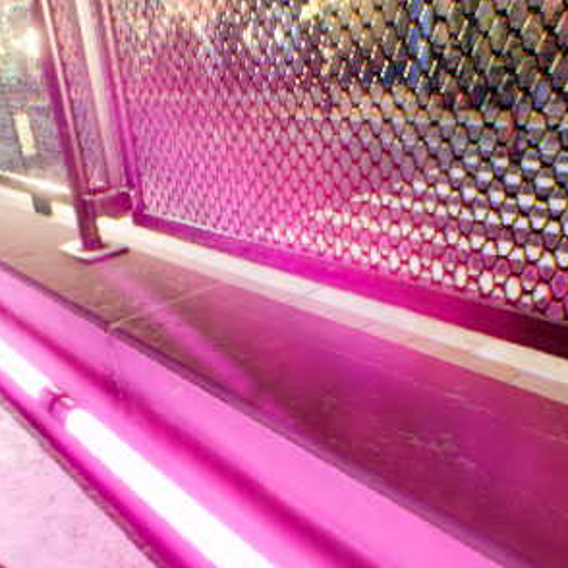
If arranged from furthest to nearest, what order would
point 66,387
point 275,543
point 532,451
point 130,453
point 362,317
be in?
point 362,317
point 66,387
point 130,453
point 275,543
point 532,451

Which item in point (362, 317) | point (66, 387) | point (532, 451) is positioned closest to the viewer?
point (532, 451)

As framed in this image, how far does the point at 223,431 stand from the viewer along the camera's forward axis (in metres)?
1.53

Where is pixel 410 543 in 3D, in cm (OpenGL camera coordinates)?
(23, -49, -112)

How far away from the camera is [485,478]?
45.2 inches

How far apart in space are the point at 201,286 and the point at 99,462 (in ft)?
2.97

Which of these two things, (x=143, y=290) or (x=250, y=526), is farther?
(x=143, y=290)

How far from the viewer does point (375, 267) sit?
5.71ft

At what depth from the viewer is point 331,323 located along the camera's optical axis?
1.82 meters

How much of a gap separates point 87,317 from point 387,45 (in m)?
19.7

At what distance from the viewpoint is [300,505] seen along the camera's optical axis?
1.36 m

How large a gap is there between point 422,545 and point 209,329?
3.10 feet

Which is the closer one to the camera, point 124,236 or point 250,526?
point 250,526

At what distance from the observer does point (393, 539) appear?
1153 millimetres

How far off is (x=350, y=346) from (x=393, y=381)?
0.21 meters

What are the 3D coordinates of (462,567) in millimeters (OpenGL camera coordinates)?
(306, -492, -1036)

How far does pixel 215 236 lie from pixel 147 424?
0.70m

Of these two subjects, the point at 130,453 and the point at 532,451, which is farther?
the point at 130,453

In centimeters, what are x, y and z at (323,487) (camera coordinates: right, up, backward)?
(8, -44, -128)

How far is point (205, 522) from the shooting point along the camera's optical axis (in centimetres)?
135

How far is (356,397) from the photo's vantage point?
1438 mm

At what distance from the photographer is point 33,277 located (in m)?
2.40

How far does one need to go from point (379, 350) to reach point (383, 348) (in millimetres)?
15
